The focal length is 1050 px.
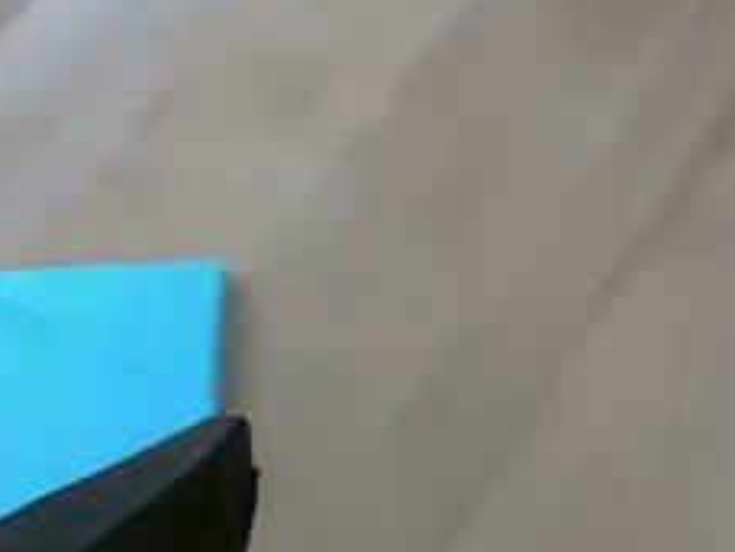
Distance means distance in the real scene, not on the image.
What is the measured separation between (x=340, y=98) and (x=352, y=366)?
0.211ft

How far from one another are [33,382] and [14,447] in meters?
0.014

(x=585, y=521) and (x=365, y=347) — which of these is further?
(x=365, y=347)

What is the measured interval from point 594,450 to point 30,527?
0.144 m

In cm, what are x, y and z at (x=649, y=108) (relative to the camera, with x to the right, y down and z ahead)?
(6.4, -3.8, 23.1)

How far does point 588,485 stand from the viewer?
0.206 meters

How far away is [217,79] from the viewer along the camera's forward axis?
254 mm

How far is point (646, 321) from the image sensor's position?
0.215 m

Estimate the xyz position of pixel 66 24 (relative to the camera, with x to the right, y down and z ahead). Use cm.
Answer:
(-7.1, -6.1, 26.8)

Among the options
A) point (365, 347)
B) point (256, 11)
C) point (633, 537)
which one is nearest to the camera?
point (633, 537)

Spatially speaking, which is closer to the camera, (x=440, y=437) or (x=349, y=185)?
(x=440, y=437)

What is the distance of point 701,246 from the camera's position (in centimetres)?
21.8

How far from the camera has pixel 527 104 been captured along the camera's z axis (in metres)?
0.237

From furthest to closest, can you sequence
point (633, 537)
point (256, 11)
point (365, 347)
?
point (256, 11) > point (365, 347) > point (633, 537)

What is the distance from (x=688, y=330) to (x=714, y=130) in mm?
47

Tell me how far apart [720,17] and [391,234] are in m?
0.092

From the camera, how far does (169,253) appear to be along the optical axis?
0.241 metres

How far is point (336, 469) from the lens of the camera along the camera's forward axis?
0.217 meters

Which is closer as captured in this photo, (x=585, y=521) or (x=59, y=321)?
(x=585, y=521)

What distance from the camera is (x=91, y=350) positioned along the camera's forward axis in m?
0.230

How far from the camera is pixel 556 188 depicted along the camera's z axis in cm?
22.9

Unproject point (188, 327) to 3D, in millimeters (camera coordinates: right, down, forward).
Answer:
(-36, 11, 228)

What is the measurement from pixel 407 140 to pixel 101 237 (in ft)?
0.235
